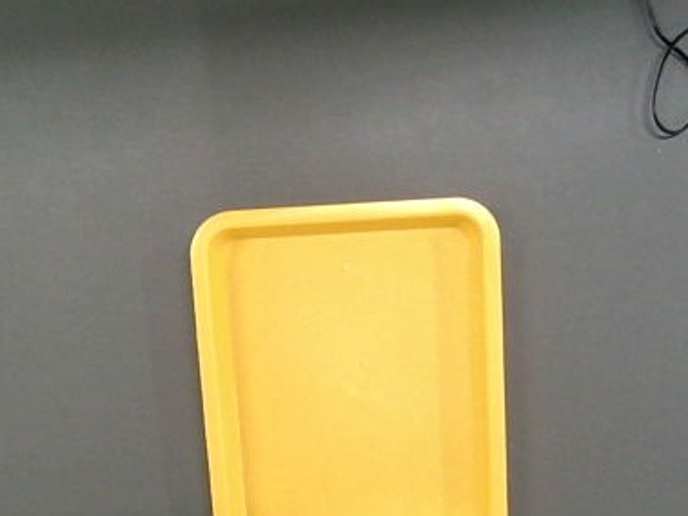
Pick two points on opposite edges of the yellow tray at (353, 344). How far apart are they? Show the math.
Physical size ≈ 26.5 cm
Edges: (204, 398), (503, 382)
Size in pixels = √((503 - 204)² + (398 - 382)²) = 299 px
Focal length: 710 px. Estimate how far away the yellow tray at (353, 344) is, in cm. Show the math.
Distance = focal length × physical size / size in pixels = 710 × 26.5 / 299 = 62.9 cm
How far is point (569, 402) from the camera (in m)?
0.646
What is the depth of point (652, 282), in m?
0.628
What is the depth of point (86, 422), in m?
0.665
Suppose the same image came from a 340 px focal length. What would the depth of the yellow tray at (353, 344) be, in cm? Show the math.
Distance = focal length × physical size / size in pixels = 340 × 26.5 / 299 = 30.1 cm
